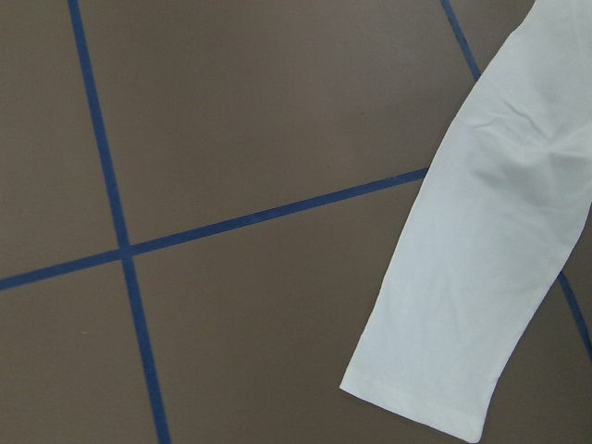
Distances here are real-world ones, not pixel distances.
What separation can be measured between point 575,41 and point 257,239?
0.446 meters

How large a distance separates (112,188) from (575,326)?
46.5cm

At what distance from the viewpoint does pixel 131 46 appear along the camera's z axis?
435 mm

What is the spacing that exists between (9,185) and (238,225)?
209 mm

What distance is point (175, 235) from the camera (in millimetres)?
396

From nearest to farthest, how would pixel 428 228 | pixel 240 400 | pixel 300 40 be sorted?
pixel 240 400, pixel 428 228, pixel 300 40

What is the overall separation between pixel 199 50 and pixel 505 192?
349 mm

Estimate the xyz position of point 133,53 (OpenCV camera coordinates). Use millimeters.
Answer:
(-164, -173, 434)

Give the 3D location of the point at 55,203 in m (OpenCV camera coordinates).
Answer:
(-0.219, -0.019, 0.390)

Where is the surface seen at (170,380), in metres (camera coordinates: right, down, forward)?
(-0.107, 0.133, 0.366)

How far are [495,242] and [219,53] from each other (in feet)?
1.118

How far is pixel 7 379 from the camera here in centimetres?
35.1

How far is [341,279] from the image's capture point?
404 millimetres

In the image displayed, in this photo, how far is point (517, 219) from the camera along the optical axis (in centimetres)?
44.0

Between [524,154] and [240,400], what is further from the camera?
[524,154]

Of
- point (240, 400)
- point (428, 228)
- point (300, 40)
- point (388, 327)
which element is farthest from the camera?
point (300, 40)

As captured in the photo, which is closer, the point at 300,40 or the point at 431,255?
the point at 431,255

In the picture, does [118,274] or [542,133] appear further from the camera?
[542,133]

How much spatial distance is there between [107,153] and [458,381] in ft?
1.276

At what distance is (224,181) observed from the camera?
413 millimetres

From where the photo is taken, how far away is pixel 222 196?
0.410 m

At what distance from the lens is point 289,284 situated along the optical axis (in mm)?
398

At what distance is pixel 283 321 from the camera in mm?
389
